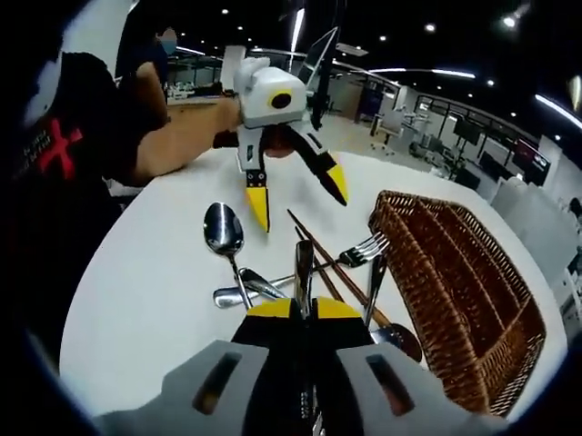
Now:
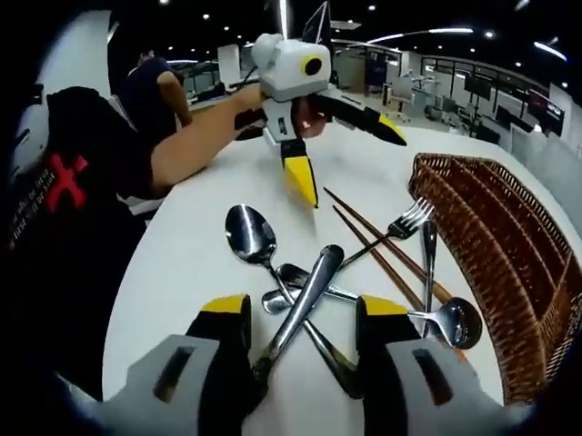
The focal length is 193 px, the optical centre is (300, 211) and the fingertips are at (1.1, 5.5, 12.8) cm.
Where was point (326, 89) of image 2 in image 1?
[300, 120]
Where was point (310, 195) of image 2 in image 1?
[263, 222]
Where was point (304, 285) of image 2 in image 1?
[259, 290]
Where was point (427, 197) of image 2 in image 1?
[384, 232]
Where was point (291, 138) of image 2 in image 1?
[255, 168]
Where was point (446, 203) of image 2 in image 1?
[399, 239]
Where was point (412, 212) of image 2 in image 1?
[365, 245]
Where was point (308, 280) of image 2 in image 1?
[263, 287]
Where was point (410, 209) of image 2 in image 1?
[364, 242]
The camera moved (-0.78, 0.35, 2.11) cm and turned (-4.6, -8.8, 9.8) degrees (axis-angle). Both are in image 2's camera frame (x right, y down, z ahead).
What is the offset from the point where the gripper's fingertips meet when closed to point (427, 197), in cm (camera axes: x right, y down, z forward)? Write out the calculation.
Match in image 1: (384, 232)
Lens distortion: too large to triangulate
Depth ≈ 19.2 cm
Right of the camera ≈ 15.0 cm
Down from the camera ≈ -1.6 cm
Offset = (right, down, depth) - fingertips = (15.0, -1.6, 19.2) - (1.1, 5.5, 12.8) = (13.9, -7.1, 6.4) cm
If I closed now, would that point be between the fingertips? no
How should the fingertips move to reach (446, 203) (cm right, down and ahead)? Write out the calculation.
Match in image 1: (399, 239)
Lens distortion: too large to triangulate
Depth ≈ 16.0 cm
Right of the camera ≈ 15.2 cm
Down from the camera ≈ -0.9 cm
Offset = (right, down, depth) - fingertips = (15.2, -0.9, 16.0) - (1.1, 5.5, 12.8) = (14.1, -6.4, 3.2) cm
If I closed now, would that point be between the fingertips? no
